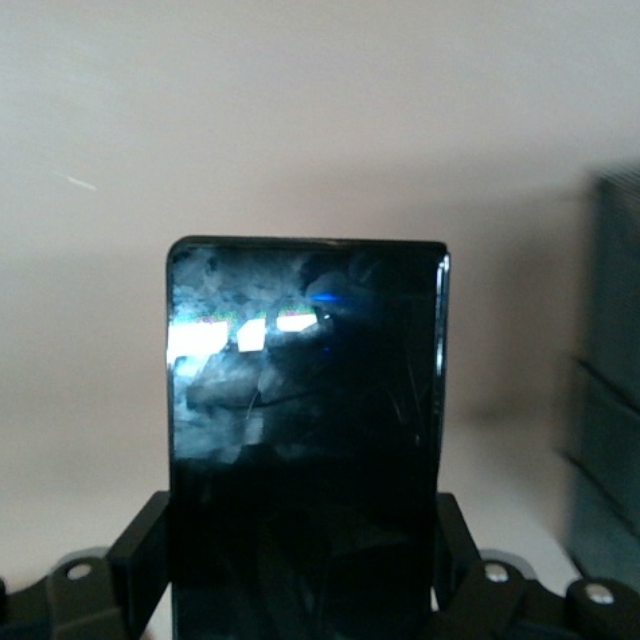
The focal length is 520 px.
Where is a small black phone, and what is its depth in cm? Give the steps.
Location: (307, 343)
Edges: (170, 441), (440, 441)
Size in the image = 440 − 170 = 270 px
Real size ≈ 7.6 cm
Distance = focal length × real size ÷ size in the image = 520 × 7.6 ÷ 270 = 14.6 cm
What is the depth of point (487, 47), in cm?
30.7
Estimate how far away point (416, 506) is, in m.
0.148
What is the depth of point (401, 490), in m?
0.148
